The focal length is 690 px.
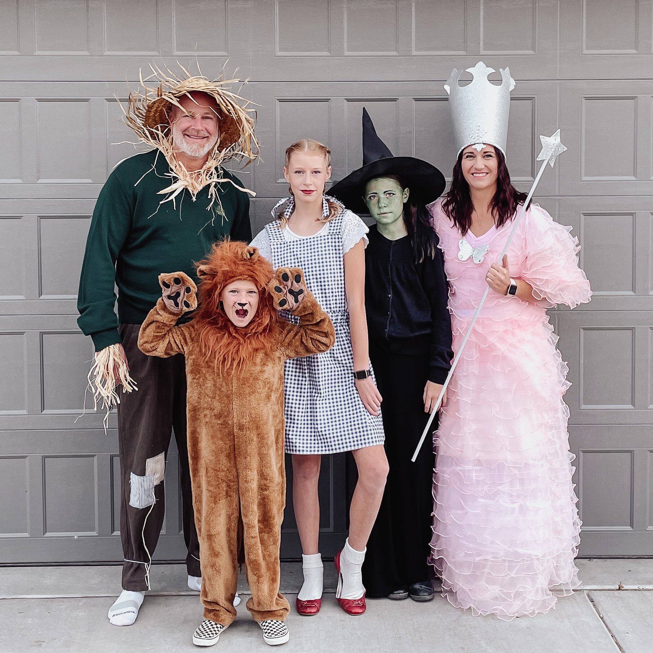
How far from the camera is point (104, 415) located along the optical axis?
3.56 meters

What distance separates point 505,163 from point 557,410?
1.13 metres

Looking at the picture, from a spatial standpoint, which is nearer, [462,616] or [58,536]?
[462,616]

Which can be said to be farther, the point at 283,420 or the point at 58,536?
the point at 58,536

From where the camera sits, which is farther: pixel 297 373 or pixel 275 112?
pixel 275 112

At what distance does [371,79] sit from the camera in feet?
11.4

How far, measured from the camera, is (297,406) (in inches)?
114

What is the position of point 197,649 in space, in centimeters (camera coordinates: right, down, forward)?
(-51, 128, 273)

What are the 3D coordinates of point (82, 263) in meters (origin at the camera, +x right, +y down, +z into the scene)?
(-1.24, -0.32, 3.50)

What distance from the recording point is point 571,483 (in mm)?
3234

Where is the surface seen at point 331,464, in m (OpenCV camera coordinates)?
(0.02, 0.72, 3.57)

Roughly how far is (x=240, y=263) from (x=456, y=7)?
1864 millimetres

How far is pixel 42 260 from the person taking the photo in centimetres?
350

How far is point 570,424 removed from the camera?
3.56m

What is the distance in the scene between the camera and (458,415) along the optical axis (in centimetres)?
302

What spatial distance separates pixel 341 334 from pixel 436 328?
42 cm

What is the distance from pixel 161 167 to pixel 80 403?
1.34 metres

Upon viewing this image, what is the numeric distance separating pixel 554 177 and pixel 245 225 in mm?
1592

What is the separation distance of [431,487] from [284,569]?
0.94m

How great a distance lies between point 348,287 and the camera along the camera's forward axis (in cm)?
285

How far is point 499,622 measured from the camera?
2.90 m
